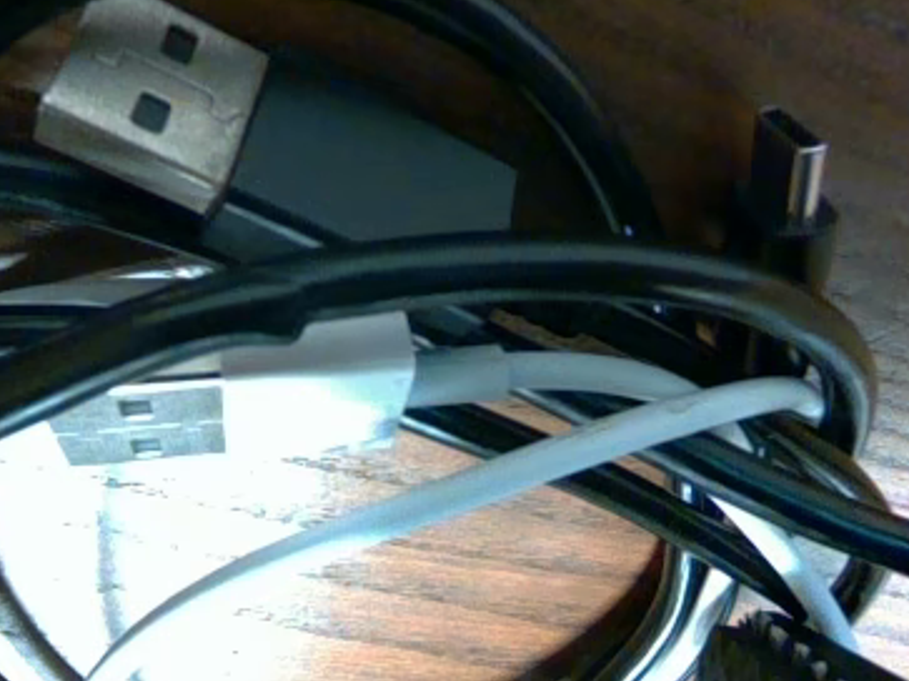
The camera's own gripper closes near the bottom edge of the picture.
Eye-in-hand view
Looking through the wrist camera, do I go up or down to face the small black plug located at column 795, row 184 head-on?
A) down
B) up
B) up
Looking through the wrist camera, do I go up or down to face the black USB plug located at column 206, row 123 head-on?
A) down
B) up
B) up
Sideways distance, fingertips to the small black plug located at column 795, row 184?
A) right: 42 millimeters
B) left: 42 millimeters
A) right: 42 millimeters
